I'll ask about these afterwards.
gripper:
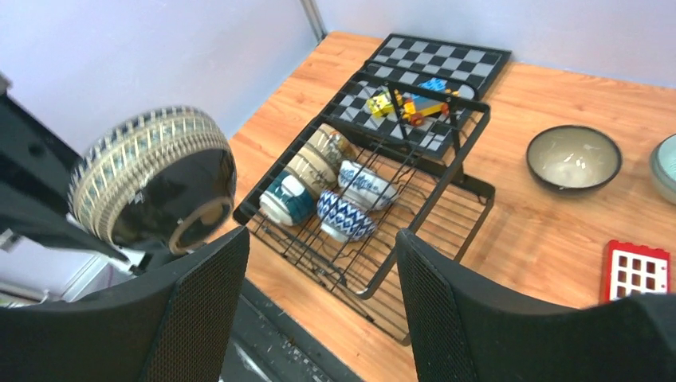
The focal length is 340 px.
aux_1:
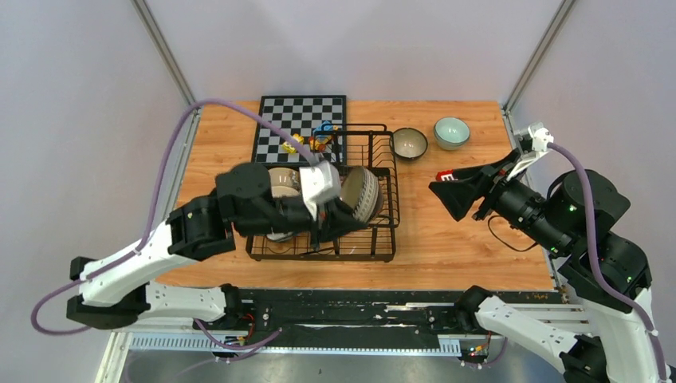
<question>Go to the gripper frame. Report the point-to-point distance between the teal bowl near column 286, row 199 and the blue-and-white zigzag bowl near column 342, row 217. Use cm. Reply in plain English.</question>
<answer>roughly 11.7 centimeters</answer>
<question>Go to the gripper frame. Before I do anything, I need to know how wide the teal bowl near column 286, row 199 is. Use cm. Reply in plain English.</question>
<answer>I'd say 9.5 centimeters.</answer>
